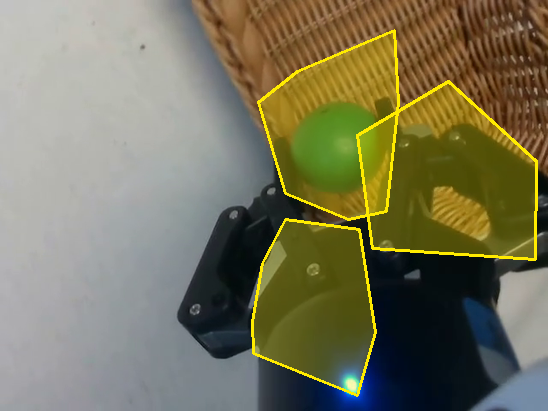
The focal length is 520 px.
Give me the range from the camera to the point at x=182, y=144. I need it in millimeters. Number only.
359

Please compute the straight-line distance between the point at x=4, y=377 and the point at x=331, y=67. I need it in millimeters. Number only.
328

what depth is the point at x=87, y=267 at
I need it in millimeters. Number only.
375

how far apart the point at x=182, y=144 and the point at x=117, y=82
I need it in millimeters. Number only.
57

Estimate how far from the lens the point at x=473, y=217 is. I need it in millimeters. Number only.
358

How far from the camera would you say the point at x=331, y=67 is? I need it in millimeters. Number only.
348

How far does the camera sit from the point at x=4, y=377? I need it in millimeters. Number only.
390

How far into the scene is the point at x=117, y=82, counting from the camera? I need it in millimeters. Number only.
339

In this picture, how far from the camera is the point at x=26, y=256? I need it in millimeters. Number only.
364

